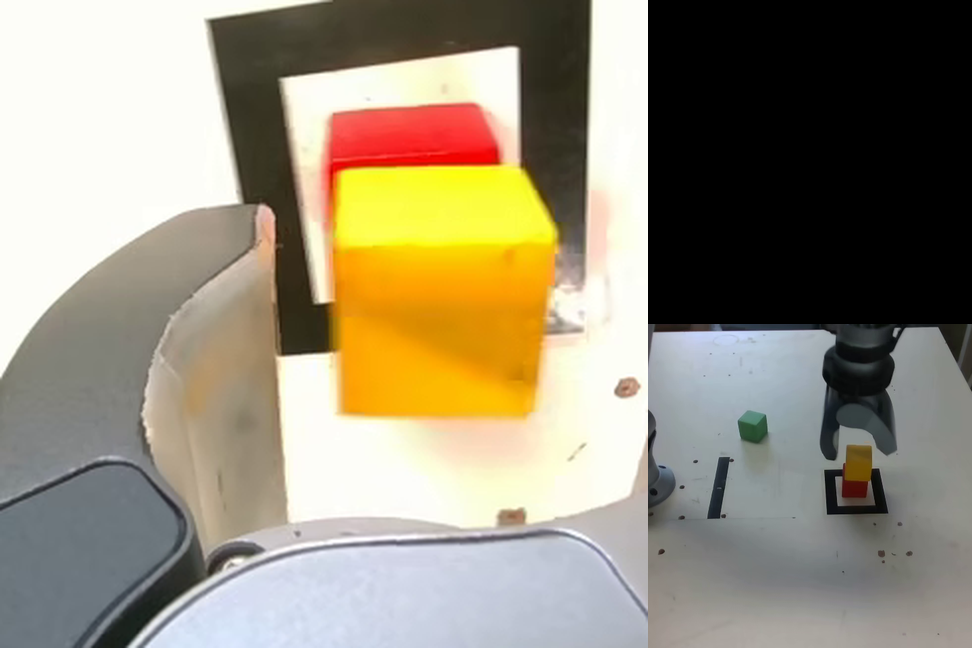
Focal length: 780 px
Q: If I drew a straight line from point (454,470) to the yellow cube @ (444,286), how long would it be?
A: 14.0cm
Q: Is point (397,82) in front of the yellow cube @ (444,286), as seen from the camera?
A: no
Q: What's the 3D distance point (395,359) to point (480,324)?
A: 1.8cm
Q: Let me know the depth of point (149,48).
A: 20.2cm
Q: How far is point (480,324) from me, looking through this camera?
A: 15.3cm
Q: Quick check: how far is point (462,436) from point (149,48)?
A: 15.9cm
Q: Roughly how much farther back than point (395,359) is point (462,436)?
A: 10.8cm
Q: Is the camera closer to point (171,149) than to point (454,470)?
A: yes
